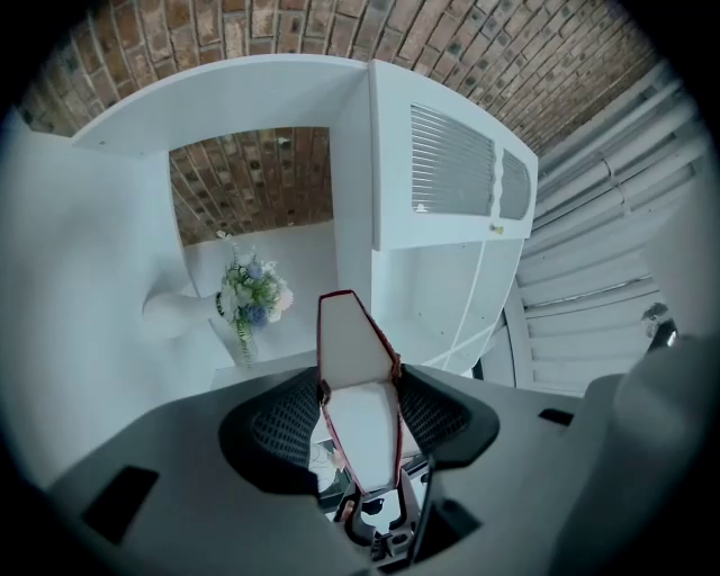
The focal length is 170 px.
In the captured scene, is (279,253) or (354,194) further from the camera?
(279,253)

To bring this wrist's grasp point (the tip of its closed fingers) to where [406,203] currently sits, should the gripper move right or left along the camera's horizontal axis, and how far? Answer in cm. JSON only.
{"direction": "right", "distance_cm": 6.2}

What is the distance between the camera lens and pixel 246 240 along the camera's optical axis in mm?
854

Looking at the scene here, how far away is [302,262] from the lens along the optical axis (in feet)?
3.022

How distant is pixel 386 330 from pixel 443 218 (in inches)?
19.53

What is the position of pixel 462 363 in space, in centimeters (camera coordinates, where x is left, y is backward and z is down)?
(-55.9, -81.6, 43.5)

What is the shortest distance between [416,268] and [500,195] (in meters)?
0.389

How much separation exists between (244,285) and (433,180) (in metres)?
0.413

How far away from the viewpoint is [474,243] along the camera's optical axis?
41.0 cm

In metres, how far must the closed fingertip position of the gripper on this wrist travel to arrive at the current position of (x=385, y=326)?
0.597

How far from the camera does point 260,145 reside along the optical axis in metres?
0.426

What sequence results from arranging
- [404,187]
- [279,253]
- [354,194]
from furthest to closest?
[279,253]
[354,194]
[404,187]

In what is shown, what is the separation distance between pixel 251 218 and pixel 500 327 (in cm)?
209.7

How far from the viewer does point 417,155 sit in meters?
0.228

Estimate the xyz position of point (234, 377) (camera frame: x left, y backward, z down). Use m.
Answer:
(0.425, -0.449, 0.306)

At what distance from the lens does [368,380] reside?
0.281 feet

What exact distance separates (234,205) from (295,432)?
2.994ft

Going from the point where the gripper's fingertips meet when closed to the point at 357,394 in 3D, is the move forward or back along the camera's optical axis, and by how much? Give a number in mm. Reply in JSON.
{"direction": "back", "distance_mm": 25}

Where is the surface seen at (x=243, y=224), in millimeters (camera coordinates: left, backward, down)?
(644, -786, -335)

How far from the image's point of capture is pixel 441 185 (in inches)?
10.50

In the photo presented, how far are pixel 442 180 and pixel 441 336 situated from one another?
1.739 feet

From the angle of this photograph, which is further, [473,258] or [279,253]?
[279,253]

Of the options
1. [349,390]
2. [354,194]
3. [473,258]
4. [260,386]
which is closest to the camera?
[260,386]

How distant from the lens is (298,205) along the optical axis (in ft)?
2.597

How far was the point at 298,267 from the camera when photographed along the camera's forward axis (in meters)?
0.910

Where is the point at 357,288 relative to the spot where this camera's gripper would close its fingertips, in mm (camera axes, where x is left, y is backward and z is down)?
(19, -278, -47)
